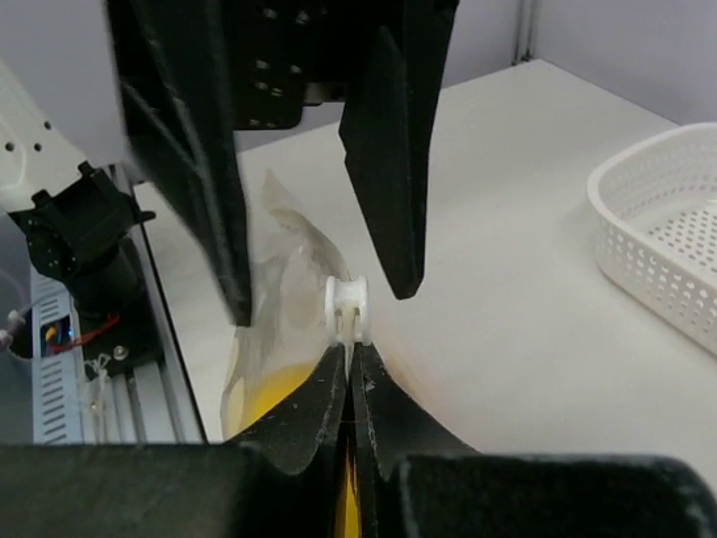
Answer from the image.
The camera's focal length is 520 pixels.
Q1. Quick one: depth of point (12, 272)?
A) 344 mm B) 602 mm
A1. B)

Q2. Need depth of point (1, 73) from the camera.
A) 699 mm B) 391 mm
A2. B)

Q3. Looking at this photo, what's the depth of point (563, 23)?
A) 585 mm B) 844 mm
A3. B)

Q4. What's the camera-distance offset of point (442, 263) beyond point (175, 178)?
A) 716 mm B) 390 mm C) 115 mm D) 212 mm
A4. B)

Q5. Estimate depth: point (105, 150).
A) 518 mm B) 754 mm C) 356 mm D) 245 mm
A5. B)

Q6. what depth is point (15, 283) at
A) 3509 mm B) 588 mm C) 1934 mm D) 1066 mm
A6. B)

